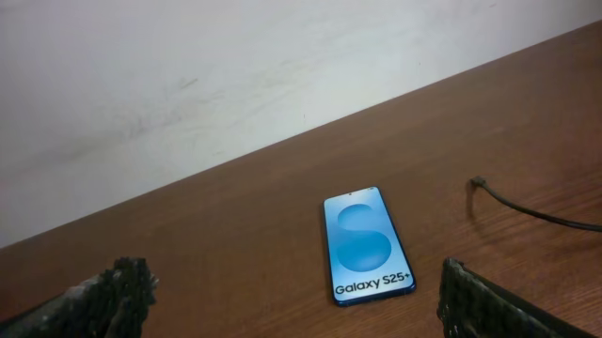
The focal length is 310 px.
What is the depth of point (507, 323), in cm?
6.8
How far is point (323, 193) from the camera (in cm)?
43.9
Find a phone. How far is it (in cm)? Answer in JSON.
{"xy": [371, 270], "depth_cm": 29.1}
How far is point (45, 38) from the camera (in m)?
0.486
